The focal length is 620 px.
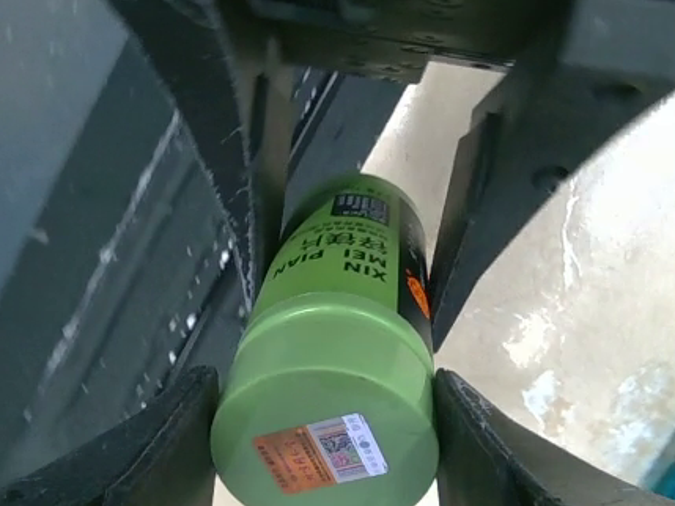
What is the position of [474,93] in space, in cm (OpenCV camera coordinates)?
(7.1, -8.2, 32.9)

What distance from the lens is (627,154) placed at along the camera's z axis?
316 millimetres

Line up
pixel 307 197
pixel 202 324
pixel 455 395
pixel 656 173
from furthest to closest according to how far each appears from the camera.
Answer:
1. pixel 202 324
2. pixel 656 173
3. pixel 307 197
4. pixel 455 395

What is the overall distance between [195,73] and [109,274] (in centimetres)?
24.8

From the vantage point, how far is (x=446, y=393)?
0.128m

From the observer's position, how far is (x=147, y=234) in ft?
1.140

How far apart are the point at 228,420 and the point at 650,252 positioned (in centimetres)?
26.2

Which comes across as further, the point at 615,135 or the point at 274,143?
the point at 274,143

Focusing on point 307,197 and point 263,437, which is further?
point 307,197

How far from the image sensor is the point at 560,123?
0.389 ft

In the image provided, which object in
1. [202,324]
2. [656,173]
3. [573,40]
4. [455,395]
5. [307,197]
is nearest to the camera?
[573,40]

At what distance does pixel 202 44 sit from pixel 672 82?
8.0cm

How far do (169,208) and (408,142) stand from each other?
0.136m

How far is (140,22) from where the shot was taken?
0.113 meters

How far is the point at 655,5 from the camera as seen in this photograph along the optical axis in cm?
9.7

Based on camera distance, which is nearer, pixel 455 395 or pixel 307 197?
pixel 455 395

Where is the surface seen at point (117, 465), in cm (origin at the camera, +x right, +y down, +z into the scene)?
(-3.1, 3.0, 8.4)

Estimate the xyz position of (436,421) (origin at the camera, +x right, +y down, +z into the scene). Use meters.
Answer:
(0.021, 0.035, 0.127)

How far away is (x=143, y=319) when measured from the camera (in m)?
0.347

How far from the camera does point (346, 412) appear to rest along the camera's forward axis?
12.2 centimetres

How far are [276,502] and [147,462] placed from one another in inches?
2.24

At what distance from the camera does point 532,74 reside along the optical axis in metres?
0.116

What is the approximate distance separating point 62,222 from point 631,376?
0.320 meters
